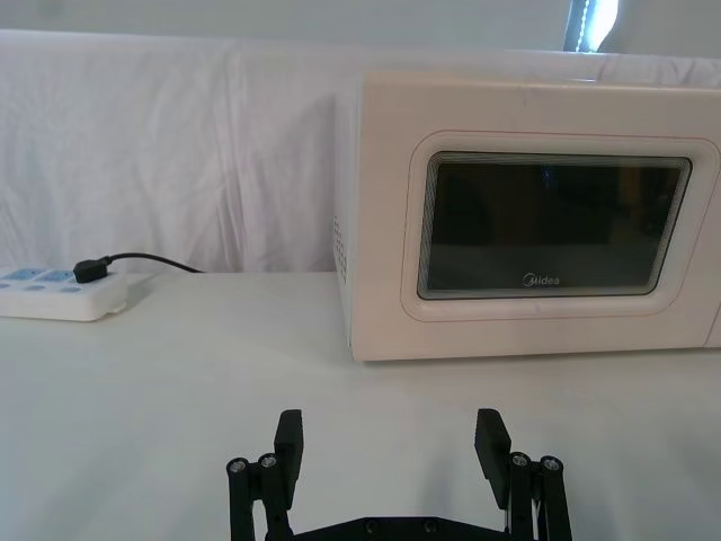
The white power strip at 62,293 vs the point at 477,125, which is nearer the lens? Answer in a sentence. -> Looking at the white power strip at 62,293 and the point at 477,125, the camera sits closer to the point at 477,125.
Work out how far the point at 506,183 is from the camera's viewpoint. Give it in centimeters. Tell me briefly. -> The depth of the point at 506,183 is 35.2 cm.
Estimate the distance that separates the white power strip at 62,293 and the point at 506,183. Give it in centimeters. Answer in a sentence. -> Going straight from the white power strip at 62,293 to the point at 506,183 covers 45.6 cm.
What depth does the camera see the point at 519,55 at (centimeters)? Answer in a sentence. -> The distance from the camera to the point at 519,55 is 63.3 cm.
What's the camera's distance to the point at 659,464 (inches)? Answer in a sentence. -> From where the picture was taken, the point at 659,464 is about 12.1 in away.
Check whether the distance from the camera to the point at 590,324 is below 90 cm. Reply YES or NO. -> YES
